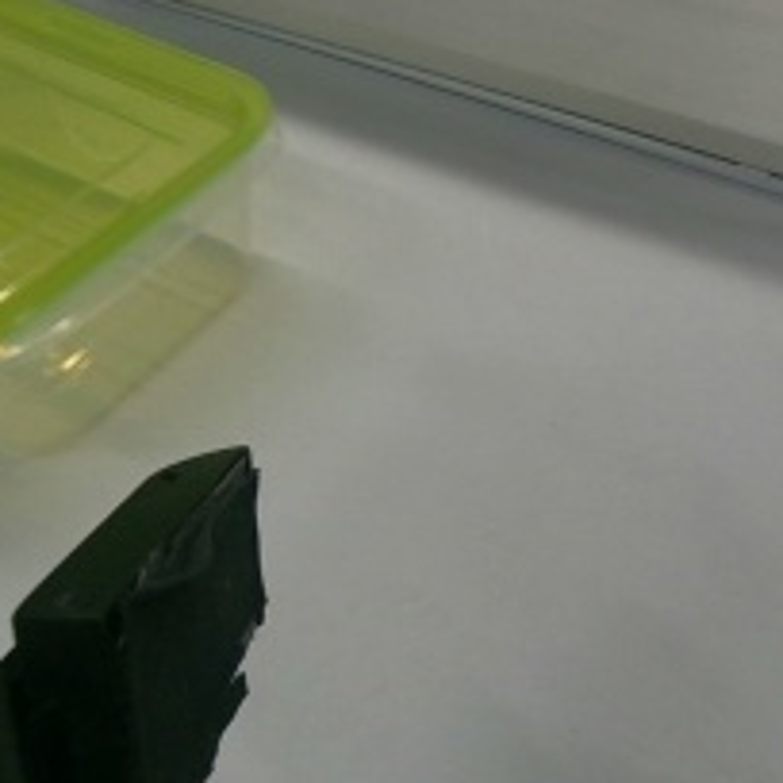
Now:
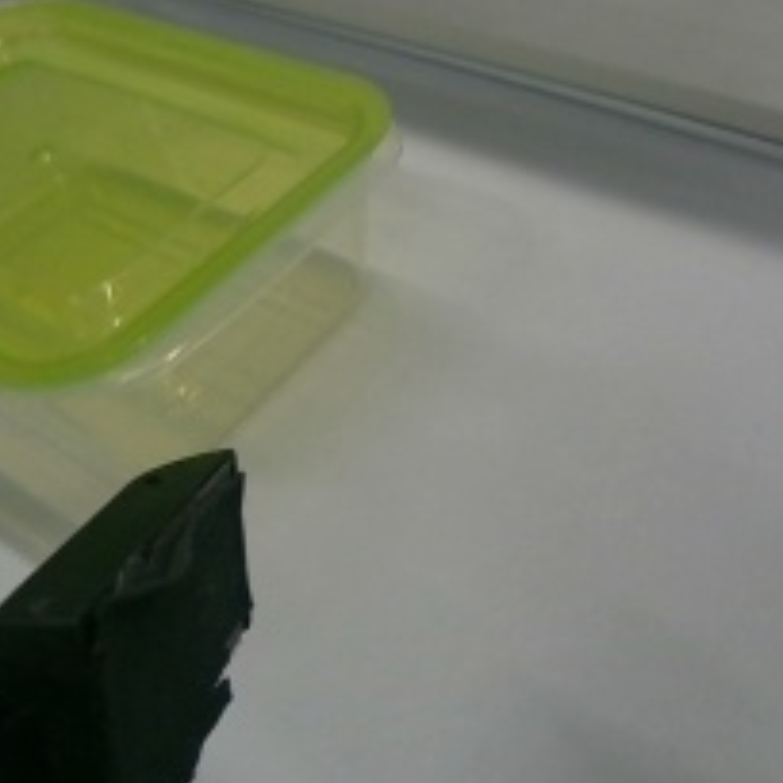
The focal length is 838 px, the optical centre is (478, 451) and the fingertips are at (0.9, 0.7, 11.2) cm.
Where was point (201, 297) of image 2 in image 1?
[77, 277]
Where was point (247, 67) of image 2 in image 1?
[130, 50]
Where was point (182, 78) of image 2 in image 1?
[65, 56]
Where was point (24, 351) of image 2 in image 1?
out of view
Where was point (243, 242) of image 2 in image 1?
[127, 224]
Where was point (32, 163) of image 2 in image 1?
out of view
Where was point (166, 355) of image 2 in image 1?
[46, 334]
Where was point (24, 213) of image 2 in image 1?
out of view
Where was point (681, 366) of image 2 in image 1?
[587, 360]
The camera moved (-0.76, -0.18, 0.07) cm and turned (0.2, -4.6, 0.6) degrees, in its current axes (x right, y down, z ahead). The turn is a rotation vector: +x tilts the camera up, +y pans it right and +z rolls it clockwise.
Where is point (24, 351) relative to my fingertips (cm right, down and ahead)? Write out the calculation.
Match in image 1: out of view, so can't triangulate
Depth ≈ 15.3 cm
Right of the camera = (x − centre x) × depth / focal length = (24 − 478) × 15.3 / 838 = -8.3 cm
Down from the camera = (y − centre y) × depth / focal length = (351 − 451) × 15.3 / 838 = -1.8 cm
Offset = (right, down, depth) − fingertips = (-8.3, -1.8, 15.3) − (0.9, 0.7, 11.2) = (-9.2, -2.5, 4.1) cm
Between the fingers? no
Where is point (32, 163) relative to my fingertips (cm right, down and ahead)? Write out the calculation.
Match in image 1: out of view, so can't triangulate
Depth ≈ 24.8 cm
Right of the camera = (x − centre x) × depth / focal length = (32 − 478) × 24.8 / 838 = -13.2 cm
Down from the camera = (y − centre y) × depth / focal length = (163 − 451) × 24.8 / 838 = -8.5 cm
Offset = (right, down, depth) − fingertips = (-13.2, -8.5, 24.8) − (0.9, 0.7, 11.2) = (-14.1, -9.2, 13.6) cm
Between the fingers? no
